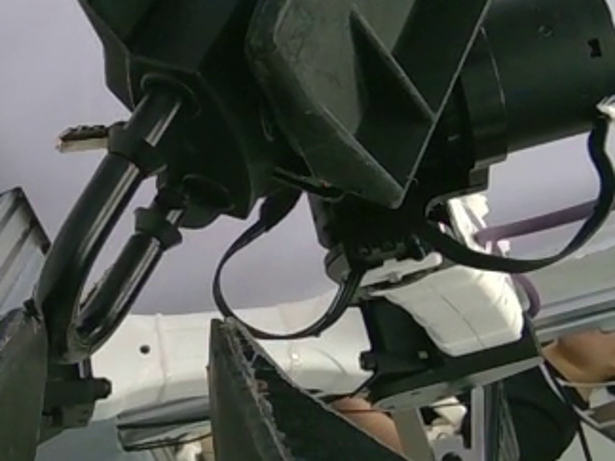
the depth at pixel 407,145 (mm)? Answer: Looks like 202 millimetres.
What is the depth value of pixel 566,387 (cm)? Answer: It's 84.3 centimetres away.
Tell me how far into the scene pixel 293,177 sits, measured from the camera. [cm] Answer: Roughly 19.3 centimetres from the viewpoint.
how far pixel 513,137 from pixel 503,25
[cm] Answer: The distance is about 3.9 centimetres.
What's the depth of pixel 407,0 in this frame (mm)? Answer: Close to 197 millimetres.
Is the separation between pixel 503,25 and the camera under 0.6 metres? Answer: yes
